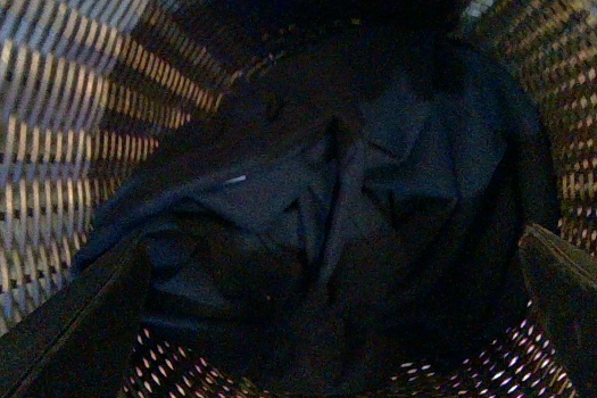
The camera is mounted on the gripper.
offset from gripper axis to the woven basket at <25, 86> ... left: 16 cm, down: 4 cm
